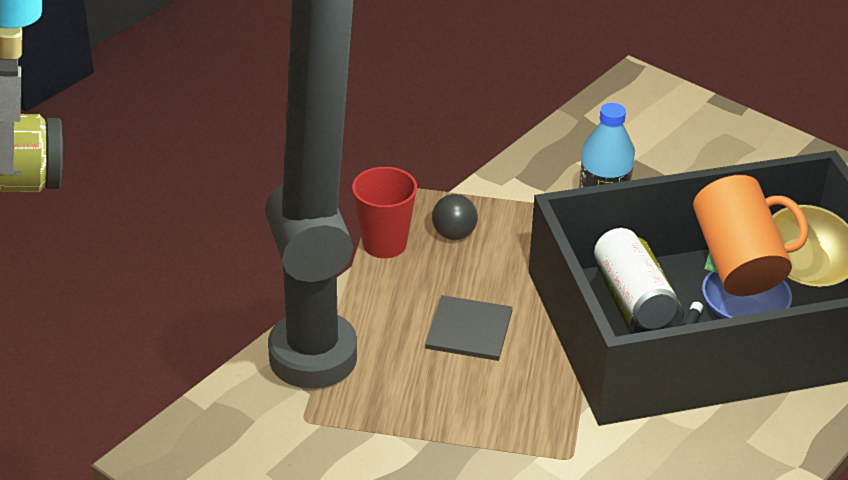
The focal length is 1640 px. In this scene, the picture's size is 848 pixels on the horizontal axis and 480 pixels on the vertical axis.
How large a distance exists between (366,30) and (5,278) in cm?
101.9

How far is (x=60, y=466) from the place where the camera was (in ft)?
8.402

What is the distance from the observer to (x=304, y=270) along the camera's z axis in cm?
171.3

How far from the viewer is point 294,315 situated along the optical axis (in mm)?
1782

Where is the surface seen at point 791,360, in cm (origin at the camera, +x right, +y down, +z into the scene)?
(40.3, 13.2, 179.7)

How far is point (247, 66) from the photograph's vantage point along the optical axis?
11.183ft

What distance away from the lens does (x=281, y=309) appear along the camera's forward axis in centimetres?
284.4

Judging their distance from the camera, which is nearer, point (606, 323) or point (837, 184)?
point (606, 323)

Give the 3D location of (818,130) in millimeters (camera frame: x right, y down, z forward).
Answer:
(786, -218, 3270)

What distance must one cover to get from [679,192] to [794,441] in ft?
1.097

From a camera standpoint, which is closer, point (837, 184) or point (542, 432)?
point (542, 432)

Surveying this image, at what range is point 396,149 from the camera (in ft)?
10.497

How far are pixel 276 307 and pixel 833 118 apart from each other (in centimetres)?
122.6

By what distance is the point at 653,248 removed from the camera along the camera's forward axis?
6.521ft

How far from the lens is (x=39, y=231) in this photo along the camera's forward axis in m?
2.993

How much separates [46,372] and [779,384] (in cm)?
136.1
